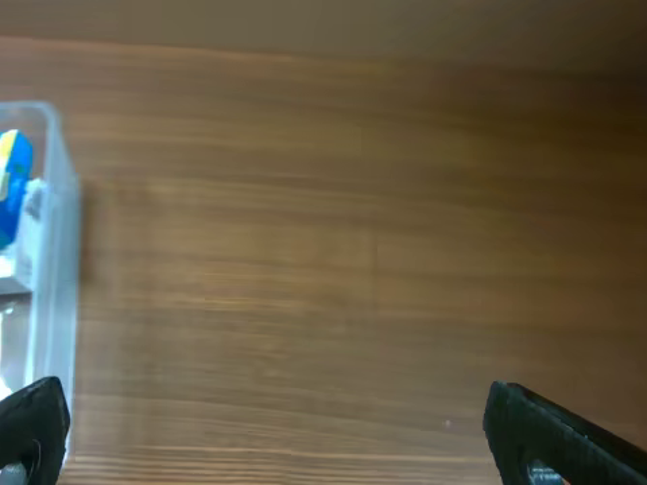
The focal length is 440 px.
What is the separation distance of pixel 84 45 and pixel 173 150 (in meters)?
0.234

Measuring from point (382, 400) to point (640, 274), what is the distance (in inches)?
12.83

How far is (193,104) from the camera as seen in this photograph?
1.747 ft

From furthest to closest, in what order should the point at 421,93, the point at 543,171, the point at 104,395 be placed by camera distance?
1. the point at 421,93
2. the point at 543,171
3. the point at 104,395

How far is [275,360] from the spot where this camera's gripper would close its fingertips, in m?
0.301

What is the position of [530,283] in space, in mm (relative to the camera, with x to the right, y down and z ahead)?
(211, 42, 467)

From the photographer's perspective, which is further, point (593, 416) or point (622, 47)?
point (622, 47)

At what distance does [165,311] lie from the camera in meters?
0.392

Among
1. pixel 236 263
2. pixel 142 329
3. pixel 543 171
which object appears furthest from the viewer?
pixel 543 171

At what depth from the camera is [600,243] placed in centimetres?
50.8

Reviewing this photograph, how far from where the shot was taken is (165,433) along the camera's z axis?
0.342m

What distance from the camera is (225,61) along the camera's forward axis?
0.582 metres

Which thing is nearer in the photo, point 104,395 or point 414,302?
point 104,395

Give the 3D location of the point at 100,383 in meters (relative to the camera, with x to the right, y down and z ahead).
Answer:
(-0.188, 0.119, 0.353)

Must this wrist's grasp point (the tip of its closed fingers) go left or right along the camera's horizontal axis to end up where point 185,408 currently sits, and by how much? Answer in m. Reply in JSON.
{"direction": "left", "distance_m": 0.106}

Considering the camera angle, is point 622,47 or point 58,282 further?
point 622,47

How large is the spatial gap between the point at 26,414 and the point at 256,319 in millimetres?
331

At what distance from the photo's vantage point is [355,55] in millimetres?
622

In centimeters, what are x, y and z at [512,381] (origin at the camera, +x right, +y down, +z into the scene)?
(17.1, 12.6, 41.0)

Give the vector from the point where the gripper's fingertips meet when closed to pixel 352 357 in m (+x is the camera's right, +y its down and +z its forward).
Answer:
(0.034, 0.069, 0.303)

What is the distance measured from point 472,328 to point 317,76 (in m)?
0.377

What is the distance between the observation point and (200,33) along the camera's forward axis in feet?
1.893

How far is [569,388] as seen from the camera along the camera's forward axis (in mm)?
414

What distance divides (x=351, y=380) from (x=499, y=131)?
0.385 metres

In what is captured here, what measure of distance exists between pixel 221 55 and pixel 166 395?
0.448m

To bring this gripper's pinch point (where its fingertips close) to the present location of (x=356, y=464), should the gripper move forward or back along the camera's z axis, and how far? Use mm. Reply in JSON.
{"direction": "forward", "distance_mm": 259}

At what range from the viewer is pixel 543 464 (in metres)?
0.082
